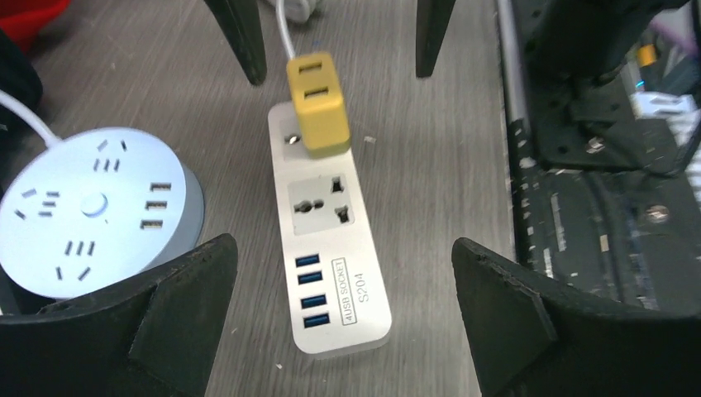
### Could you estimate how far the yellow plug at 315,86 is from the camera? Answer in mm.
The camera is 182 mm from the yellow plug at 315,86.

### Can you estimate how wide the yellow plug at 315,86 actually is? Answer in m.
Around 0.024 m across.

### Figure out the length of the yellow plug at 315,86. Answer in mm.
Estimated 56 mm.

